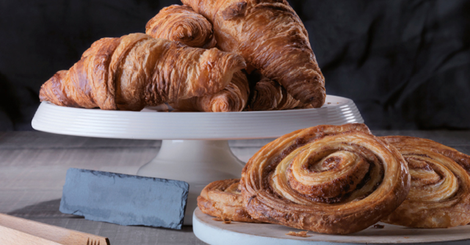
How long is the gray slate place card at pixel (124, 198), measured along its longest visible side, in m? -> I'd say 0.106 m.
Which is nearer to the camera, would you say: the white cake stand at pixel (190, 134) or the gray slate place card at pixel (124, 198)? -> The white cake stand, I think.
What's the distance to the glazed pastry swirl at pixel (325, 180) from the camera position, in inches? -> The glazed pastry swirl at pixel (325, 180) sits about 17.8 in away.
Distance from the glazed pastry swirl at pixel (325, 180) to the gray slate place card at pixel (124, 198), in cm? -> Around 22.1 cm.
